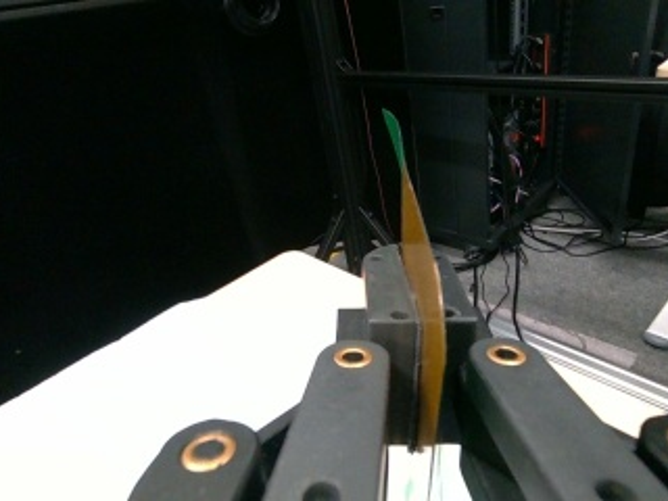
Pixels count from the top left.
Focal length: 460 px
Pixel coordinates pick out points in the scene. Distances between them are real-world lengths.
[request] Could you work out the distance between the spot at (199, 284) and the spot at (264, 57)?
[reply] Around 0.69 m
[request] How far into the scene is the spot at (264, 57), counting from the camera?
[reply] Around 1.32 m
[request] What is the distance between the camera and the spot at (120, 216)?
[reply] Around 1.17 m
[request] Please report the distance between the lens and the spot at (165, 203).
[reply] Around 1.24 m
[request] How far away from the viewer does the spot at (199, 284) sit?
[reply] Around 1.37 m
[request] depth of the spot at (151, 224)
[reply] Around 1.23 m
